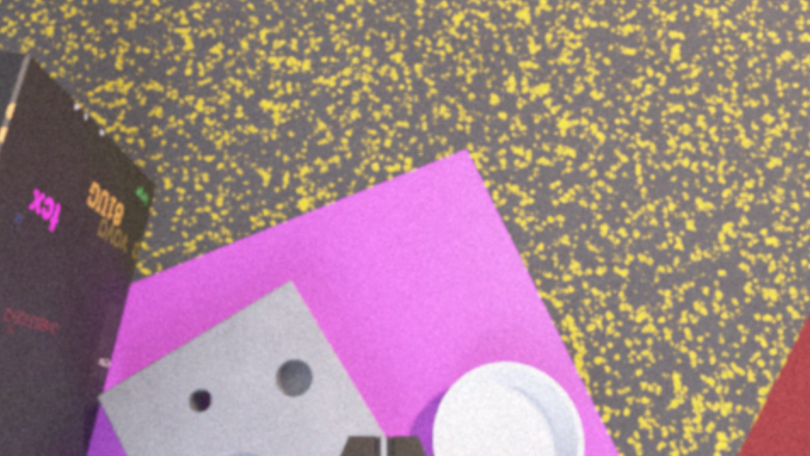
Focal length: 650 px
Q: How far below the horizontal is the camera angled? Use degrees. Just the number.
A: 74
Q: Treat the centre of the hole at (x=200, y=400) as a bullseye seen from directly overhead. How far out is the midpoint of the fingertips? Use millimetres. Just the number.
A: 65
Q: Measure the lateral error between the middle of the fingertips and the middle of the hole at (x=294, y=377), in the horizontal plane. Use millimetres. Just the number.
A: 38
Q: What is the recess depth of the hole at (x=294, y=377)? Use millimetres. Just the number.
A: 16
